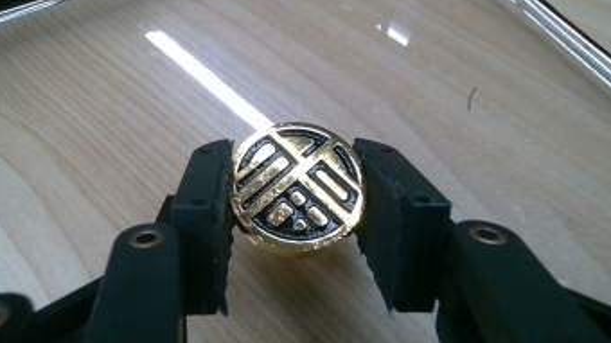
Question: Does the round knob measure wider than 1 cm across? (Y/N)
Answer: Y

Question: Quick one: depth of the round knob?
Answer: 8.4 cm

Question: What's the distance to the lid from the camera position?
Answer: 15.6 cm

